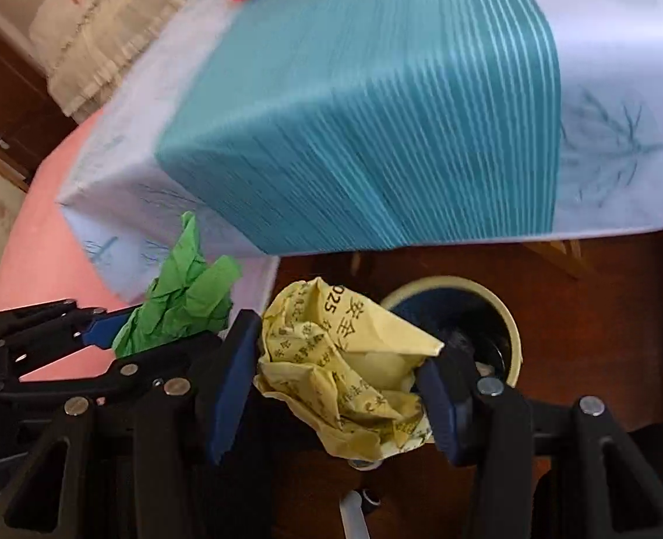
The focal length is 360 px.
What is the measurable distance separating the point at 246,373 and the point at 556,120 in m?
0.149

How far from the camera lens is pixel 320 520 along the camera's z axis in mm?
662

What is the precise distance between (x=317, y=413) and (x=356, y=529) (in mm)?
622

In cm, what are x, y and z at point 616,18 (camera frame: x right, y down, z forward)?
(12.0, -9.8, 8.5)

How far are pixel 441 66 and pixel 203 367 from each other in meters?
0.137

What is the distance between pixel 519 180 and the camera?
15.4cm

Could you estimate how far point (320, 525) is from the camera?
656 mm

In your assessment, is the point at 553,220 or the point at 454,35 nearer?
the point at 454,35

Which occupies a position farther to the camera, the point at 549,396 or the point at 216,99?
the point at 549,396

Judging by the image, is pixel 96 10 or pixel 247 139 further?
pixel 96 10

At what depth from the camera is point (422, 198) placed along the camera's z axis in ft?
0.605

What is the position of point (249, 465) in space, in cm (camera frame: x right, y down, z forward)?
(-9.2, 22.4, 35.6)

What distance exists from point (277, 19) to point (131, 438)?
270mm

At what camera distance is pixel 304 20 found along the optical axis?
19.7 centimetres

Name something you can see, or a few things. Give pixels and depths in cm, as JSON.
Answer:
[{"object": "green paper", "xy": [183, 296], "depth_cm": 14.4}]

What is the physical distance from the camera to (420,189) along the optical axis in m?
0.178

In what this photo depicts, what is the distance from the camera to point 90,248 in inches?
13.95

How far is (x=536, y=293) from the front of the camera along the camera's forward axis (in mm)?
643
